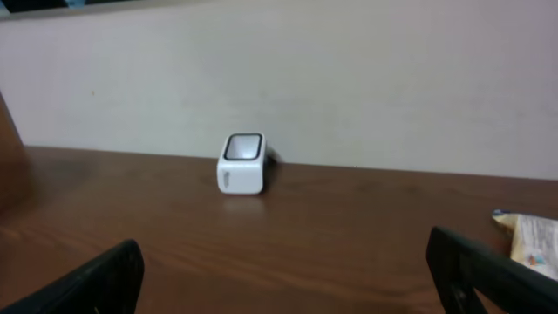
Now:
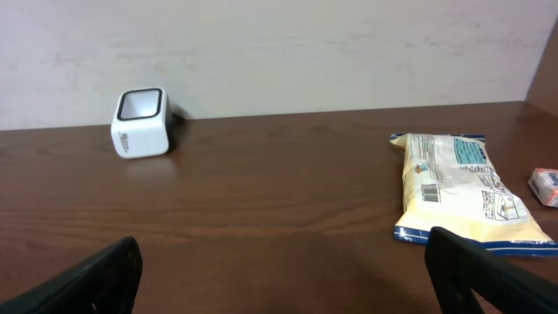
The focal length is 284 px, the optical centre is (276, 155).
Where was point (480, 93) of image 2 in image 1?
out of view
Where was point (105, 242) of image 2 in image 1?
[205, 271]
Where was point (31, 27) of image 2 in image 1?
[171, 77]
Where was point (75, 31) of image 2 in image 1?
[201, 81]
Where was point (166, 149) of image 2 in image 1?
[259, 190]
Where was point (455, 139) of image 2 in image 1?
out of view
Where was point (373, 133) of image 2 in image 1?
[471, 203]
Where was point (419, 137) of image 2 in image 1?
[533, 221]
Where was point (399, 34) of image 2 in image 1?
[510, 100]
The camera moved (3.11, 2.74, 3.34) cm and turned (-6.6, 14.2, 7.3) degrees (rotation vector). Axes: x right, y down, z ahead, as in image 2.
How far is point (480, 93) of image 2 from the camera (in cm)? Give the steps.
In image 1: out of view, so can't triangulate
Depth ≈ 60.9 cm
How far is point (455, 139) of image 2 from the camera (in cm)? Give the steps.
In image 1: out of view, so can't triangulate
Depth ≈ 41.5 cm
